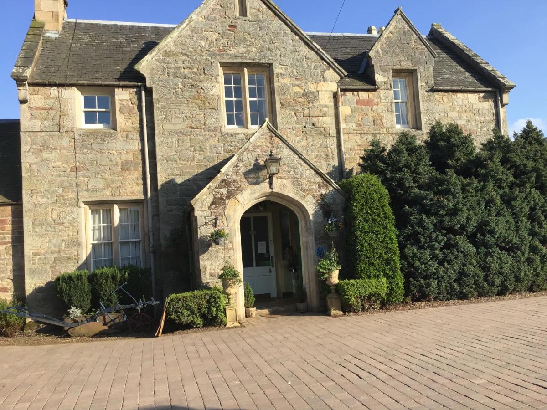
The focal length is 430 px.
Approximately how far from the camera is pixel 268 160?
10602 millimetres

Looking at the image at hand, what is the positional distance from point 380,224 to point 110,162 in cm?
754

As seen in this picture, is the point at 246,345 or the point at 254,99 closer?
the point at 246,345

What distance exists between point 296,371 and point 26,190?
9169 millimetres

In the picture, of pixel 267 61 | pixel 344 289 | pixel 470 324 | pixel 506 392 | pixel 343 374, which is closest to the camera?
pixel 506 392

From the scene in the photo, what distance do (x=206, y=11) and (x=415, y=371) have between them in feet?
37.1

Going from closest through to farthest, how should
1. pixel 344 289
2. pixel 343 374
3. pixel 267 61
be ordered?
1. pixel 343 374
2. pixel 344 289
3. pixel 267 61

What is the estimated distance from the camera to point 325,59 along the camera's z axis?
1344 cm

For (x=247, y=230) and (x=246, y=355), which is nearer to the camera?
(x=246, y=355)

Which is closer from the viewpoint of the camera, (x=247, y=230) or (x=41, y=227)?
(x=41, y=227)

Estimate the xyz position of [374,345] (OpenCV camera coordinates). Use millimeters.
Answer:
(1726, 2394, 7387)

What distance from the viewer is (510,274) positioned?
39.1 feet

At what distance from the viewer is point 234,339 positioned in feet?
28.2

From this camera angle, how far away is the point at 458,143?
1249 centimetres

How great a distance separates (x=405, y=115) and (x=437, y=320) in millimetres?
7753

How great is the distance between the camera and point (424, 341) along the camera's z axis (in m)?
7.48

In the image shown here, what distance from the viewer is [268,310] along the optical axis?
11336 millimetres

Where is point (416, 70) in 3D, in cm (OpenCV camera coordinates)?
(478, -451, 1452)

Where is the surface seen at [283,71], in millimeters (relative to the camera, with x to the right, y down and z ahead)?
(298, -4052, 13188)

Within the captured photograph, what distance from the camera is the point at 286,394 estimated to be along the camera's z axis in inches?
206

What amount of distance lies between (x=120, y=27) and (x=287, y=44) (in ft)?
18.9

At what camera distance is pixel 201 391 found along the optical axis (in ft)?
18.2

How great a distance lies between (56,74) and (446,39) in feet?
45.6
